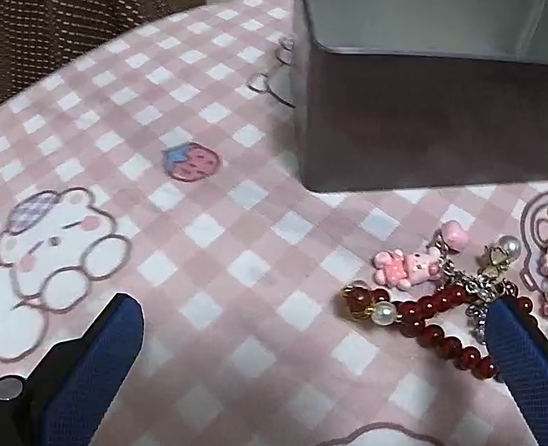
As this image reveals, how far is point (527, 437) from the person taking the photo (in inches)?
4.50

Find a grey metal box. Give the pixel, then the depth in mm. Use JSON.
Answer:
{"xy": [455, 117], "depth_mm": 143}

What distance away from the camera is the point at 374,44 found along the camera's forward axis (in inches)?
8.52

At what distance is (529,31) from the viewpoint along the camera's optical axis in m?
0.20

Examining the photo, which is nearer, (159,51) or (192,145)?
(192,145)

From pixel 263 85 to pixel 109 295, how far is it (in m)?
0.13

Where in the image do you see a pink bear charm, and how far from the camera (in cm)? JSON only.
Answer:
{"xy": [406, 266], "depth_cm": 15.0}

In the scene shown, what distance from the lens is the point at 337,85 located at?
13.2 centimetres

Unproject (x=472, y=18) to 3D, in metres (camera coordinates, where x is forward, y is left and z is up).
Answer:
(0.200, -0.108, 0.110)

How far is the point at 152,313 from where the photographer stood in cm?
14.7

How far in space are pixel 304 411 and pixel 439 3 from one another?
20.0cm

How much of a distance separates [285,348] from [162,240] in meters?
0.06

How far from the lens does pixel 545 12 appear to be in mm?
182

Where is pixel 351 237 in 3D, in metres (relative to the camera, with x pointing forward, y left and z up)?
(0.164, -0.029, -0.006)

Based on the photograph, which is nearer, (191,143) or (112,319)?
(112,319)

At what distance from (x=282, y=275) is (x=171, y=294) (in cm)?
4.1

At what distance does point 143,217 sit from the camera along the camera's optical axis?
0.17 metres

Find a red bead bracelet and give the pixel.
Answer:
(426, 316)

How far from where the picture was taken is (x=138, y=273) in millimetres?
156
